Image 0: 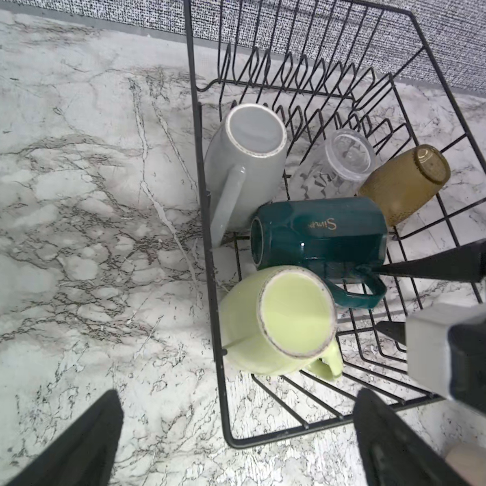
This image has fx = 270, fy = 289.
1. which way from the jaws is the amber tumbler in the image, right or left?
right
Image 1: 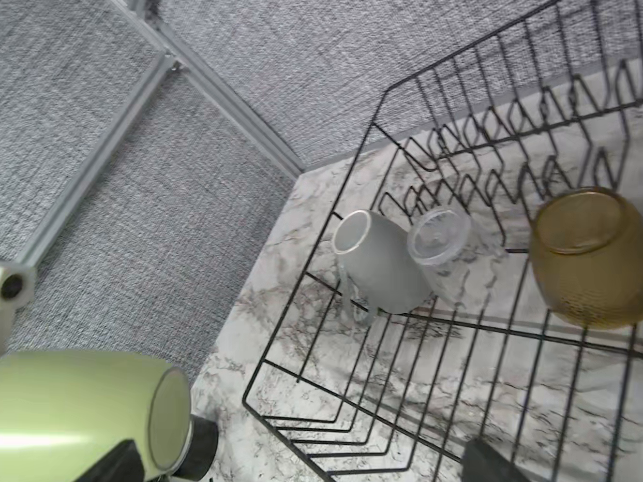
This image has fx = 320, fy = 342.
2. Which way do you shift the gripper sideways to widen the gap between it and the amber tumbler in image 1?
left
